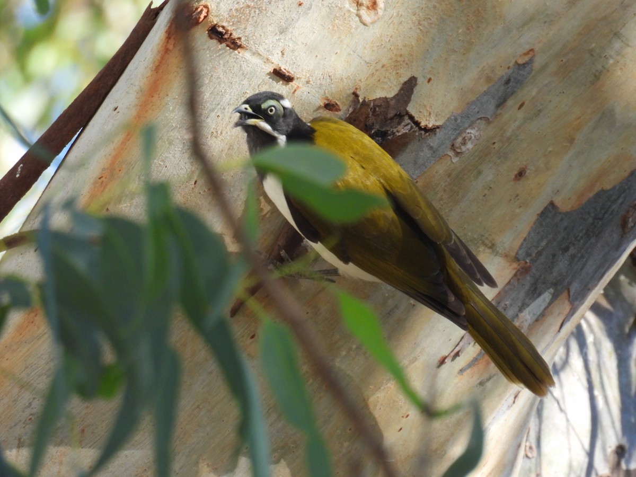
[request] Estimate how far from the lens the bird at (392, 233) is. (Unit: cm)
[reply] Around 69.1 centimetres.
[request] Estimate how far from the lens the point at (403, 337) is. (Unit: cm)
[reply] Around 64.3 centimetres.
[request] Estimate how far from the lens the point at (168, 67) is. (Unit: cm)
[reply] Around 64.1 centimetres.
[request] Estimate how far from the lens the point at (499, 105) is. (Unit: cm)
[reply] Around 64.8 centimetres.
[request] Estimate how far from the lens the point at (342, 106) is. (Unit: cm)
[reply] Around 65.0 centimetres.
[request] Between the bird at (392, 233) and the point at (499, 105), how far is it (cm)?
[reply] Around 10.9 centimetres.
